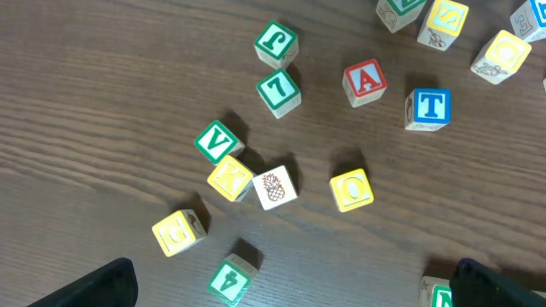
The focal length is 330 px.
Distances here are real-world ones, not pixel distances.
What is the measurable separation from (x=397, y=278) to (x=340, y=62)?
0.208 m

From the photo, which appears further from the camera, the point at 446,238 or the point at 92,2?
the point at 92,2

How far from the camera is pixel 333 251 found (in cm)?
29.4

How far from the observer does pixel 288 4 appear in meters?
0.335

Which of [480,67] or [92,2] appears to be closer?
[480,67]

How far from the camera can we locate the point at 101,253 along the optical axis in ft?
1.056

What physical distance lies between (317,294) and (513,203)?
19.4cm

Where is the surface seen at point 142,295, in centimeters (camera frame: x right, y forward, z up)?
(-12.3, 31.0, -13.4)

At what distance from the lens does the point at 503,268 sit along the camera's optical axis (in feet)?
0.895

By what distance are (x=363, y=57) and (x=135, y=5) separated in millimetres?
246

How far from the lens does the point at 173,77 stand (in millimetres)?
340

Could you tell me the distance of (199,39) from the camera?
1.123ft

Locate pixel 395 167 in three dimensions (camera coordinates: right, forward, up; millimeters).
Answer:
(114, 298, -13)

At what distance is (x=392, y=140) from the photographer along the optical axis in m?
0.301

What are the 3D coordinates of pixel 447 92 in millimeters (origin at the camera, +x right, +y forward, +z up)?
(149, 271, 52)

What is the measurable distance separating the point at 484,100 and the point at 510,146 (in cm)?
4.9

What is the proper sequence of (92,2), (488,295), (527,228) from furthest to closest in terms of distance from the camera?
(92,2)
(527,228)
(488,295)

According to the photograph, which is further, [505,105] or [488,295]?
[505,105]

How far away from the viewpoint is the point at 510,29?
0.994 ft

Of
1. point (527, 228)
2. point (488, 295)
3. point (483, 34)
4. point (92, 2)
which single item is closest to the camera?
point (488, 295)

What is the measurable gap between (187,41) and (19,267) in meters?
0.280

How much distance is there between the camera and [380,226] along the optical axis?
292mm

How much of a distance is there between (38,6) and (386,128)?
39.4 centimetres
